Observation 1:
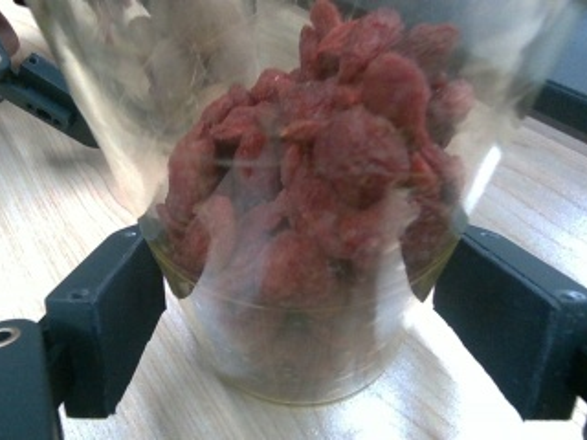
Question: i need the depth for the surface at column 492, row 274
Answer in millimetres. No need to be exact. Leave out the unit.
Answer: 84

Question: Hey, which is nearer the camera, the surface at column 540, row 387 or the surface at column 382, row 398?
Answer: surface at column 540, row 387

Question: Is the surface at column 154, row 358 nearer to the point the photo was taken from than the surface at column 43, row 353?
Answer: no

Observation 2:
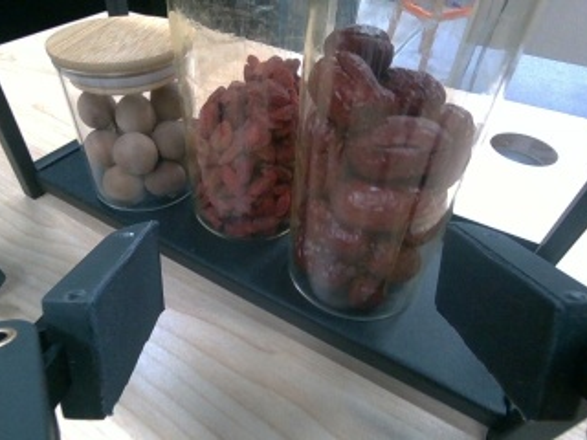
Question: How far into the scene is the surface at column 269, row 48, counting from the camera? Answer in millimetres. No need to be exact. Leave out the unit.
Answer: 178

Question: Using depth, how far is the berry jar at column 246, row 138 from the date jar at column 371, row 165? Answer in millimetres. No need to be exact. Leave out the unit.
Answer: 72

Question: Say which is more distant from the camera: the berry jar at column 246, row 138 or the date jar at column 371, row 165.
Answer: berry jar

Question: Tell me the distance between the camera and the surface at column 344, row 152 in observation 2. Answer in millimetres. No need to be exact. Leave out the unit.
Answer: 161

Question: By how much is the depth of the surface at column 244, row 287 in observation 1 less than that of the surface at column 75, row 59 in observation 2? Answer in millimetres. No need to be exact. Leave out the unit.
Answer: 133

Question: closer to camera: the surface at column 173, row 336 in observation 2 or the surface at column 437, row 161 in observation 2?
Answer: surface at column 437, row 161 in observation 2

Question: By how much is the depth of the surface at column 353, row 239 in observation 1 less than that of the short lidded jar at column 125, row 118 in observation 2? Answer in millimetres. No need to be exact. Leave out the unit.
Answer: 164

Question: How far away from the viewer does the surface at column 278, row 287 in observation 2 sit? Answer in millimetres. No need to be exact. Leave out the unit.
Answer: 226

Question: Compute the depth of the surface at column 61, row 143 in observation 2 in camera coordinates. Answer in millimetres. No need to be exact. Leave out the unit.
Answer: 334

